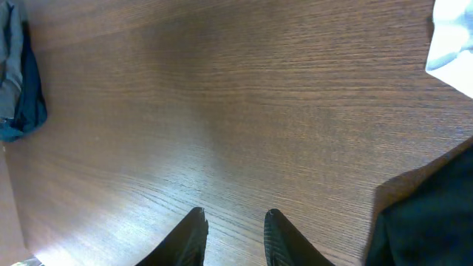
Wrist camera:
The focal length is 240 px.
Do I correct left or right to get aligned with the black cloth at (423, 236)? Answer in a sentence. -> Relative to my fingers, the black cloth at (423, 236) is on my right.
How far away along the pointing direction is the black cloth at (423, 236) from the gripper fingertips? Roughly is fine. Answer in a sentence. -> The along-axis distance from the fingertips to the black cloth at (423, 236) works out to 58 mm.
My camera shows the black cloth at (423, 236); should I move up or down in this frame to point straight at it? Answer in a sentence. -> From the wrist cam's viewpoint, getting the tool on the black cloth at (423, 236) means going down.
